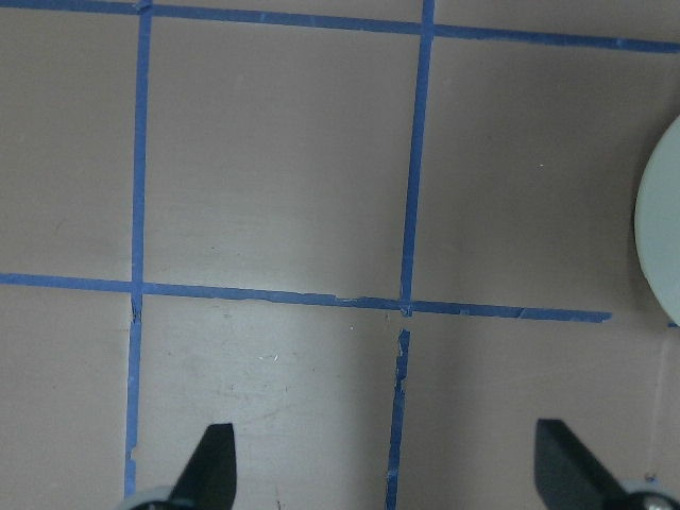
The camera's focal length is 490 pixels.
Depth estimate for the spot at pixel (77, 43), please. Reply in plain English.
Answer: The camera is 42 cm from the spot at pixel (77, 43).
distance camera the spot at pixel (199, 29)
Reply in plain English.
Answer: It's roughly 42 cm from the lens.
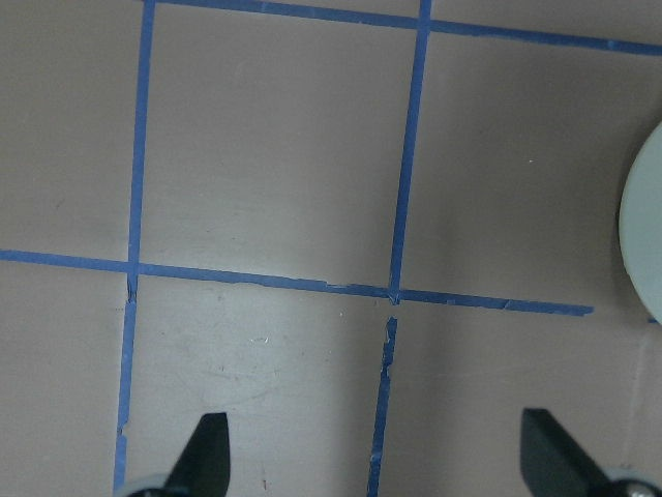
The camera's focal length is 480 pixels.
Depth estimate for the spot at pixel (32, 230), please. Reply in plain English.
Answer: The camera is 44 cm from the spot at pixel (32, 230).
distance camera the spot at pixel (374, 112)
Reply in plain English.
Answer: It's roughly 43 cm from the lens.
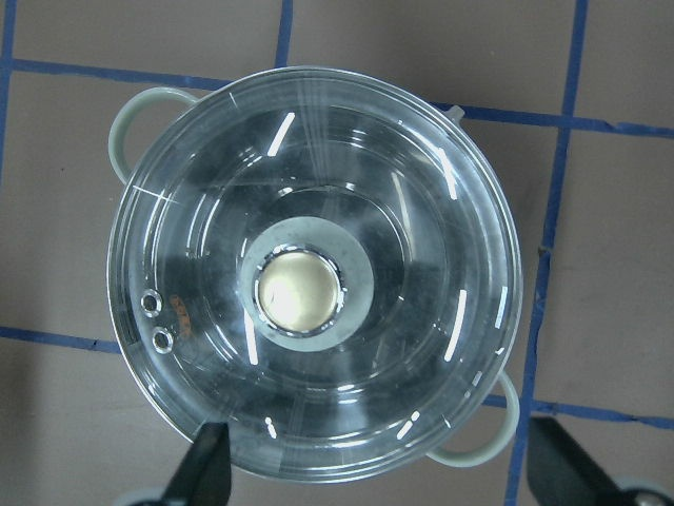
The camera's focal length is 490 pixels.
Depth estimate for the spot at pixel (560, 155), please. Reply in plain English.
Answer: The camera is 41 cm from the spot at pixel (560, 155).
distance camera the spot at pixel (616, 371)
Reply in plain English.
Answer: It's roughly 41 cm from the lens.
